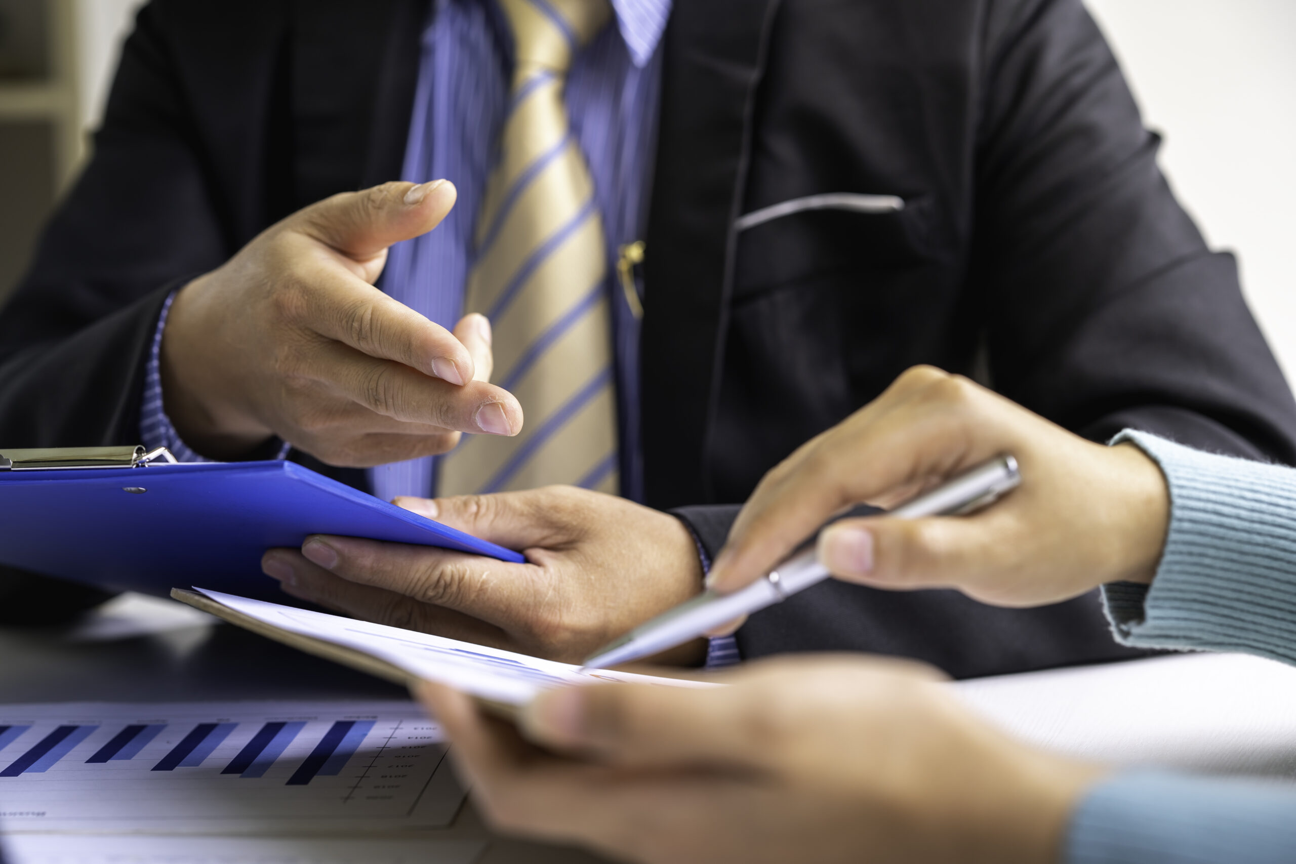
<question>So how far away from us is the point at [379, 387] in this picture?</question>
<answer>~16.1 in.</answer>
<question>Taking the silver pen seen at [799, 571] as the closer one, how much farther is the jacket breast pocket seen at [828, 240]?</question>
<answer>~14.2 in.</answer>
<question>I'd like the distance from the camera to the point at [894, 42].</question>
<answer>~26.0 in.</answer>
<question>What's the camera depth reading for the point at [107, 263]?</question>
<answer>~27.3 in.</answer>
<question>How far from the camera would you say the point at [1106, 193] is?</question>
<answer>~24.5 in.</answer>
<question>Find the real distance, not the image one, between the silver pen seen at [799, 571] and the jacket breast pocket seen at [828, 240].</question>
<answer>~15.4 in.</answer>
